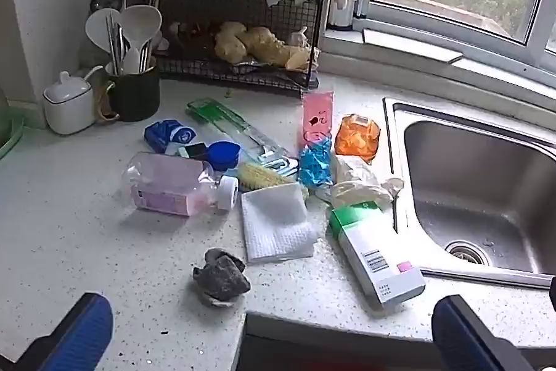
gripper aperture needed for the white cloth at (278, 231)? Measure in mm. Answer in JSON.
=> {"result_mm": 73}
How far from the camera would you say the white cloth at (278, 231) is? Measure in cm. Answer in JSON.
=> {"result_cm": 41.0}
